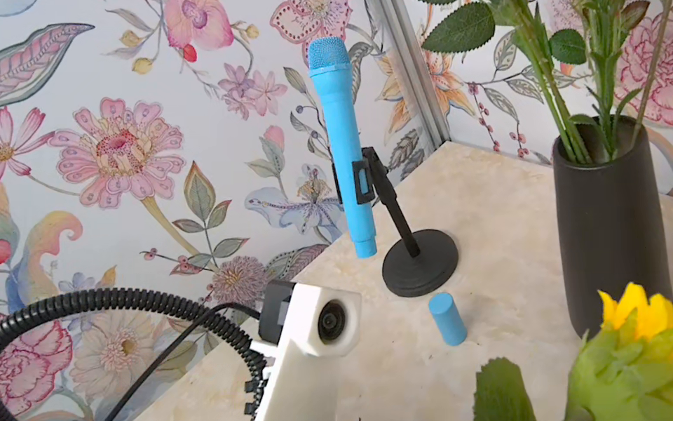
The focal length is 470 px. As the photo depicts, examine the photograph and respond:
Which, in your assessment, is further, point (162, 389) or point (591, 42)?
point (162, 389)

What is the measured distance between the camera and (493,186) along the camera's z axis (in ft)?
2.355

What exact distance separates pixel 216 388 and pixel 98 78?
40.8 cm

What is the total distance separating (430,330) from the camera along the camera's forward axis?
0.568m

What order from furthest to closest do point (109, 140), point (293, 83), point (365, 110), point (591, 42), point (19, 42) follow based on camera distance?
point (365, 110) → point (293, 83) → point (109, 140) → point (19, 42) → point (591, 42)

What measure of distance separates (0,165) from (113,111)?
0.136 m

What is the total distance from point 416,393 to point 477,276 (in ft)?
0.548

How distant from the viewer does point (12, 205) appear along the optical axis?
634mm

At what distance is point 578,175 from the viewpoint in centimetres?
33.9

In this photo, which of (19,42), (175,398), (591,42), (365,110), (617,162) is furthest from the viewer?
(365,110)

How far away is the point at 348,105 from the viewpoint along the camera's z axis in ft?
1.695

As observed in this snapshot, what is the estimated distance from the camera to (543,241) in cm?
58.6

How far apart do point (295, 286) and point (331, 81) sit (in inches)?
12.52

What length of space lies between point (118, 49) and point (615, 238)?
0.610 meters

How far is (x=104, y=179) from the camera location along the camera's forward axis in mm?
674

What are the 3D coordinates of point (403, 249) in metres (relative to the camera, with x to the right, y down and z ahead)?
(0.102, 0.053, 0.680)

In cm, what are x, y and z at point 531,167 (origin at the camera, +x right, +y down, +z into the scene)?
(30.7, -6.3, 70.3)

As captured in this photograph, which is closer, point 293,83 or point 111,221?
point 111,221

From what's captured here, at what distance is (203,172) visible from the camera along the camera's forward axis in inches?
28.86

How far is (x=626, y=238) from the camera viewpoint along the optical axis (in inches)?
13.62

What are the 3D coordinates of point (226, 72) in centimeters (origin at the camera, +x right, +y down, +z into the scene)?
(-15.1, -18.4, 71.3)

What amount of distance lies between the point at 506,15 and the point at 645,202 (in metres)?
0.172
